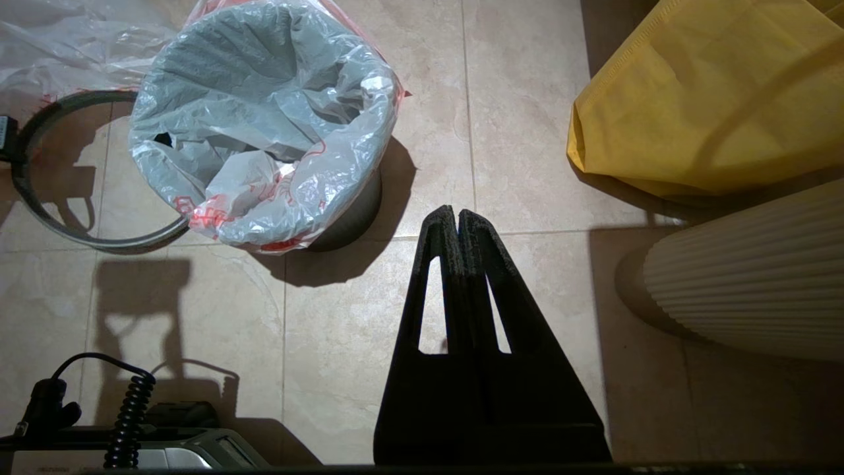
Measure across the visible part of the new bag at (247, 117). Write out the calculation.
Real size ≈ 26.8 cm
Edges: (139, 91), (384, 151)
Apparent size = √((384 - 139)² + (151 - 91)²) = 252 px
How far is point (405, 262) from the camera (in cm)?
66.6
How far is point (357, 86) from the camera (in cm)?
44.5
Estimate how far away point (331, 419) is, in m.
0.625
